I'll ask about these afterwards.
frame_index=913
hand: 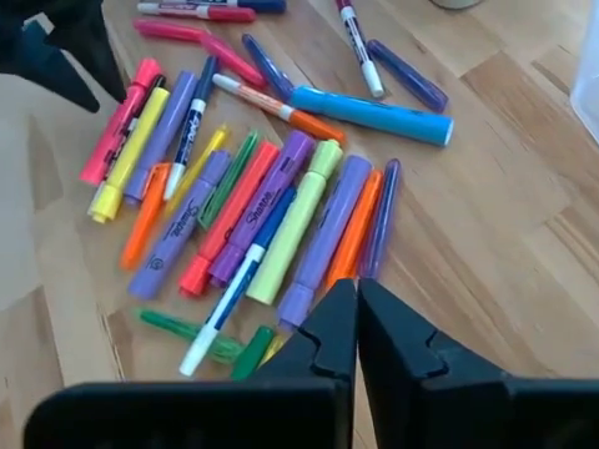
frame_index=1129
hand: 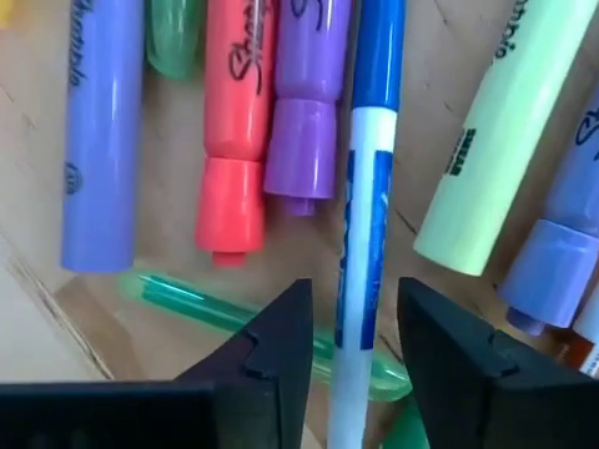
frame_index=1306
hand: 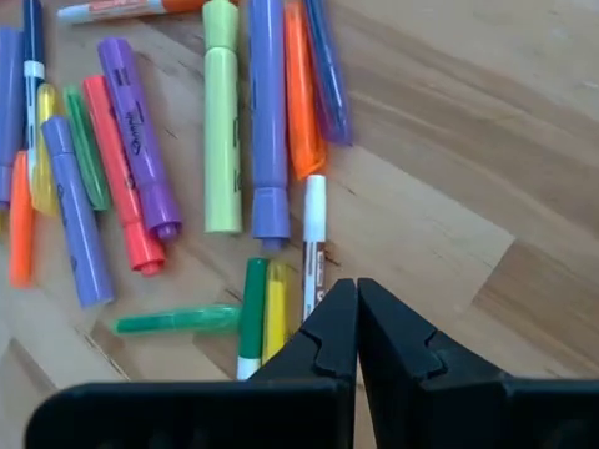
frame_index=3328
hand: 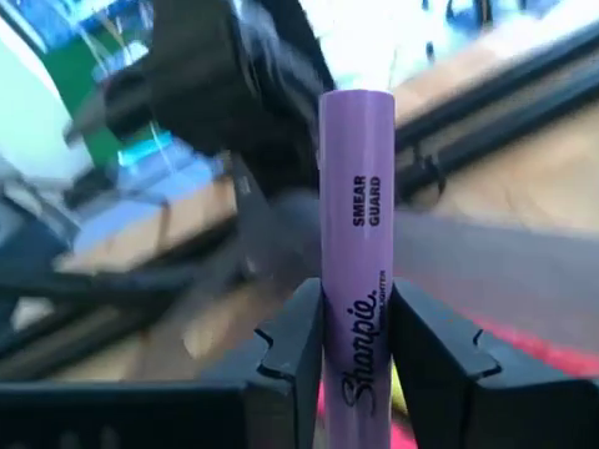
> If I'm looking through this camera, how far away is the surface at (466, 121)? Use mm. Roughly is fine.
About 300mm.
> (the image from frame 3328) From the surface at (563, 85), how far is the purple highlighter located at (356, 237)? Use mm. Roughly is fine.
About 273mm.
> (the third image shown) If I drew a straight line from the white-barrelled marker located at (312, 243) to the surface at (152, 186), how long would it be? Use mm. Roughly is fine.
About 94mm.
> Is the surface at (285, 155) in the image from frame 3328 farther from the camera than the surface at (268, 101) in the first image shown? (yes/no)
No.
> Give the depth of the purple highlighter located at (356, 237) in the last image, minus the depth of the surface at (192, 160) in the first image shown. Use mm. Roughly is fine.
-238mm.
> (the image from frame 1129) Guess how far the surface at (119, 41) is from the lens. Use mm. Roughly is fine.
About 102mm.
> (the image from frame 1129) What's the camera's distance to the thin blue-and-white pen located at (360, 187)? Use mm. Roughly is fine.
About 93mm.
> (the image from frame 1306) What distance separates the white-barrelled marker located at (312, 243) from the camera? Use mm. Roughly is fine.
About 182mm.
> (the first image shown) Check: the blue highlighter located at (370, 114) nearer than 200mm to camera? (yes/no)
No.
